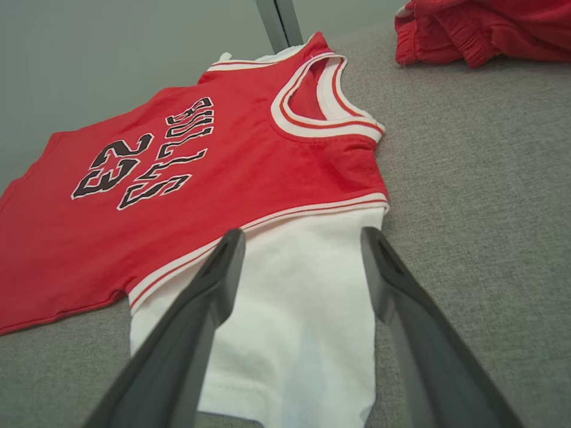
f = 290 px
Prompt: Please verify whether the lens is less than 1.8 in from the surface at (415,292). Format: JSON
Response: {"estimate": false}

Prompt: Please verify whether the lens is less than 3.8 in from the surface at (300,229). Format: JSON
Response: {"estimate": false}

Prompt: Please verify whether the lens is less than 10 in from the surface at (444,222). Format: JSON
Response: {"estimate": true}

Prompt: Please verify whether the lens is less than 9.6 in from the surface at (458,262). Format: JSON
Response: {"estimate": true}

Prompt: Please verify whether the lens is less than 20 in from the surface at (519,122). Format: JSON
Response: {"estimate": true}

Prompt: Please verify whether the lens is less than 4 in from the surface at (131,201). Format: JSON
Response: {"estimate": false}

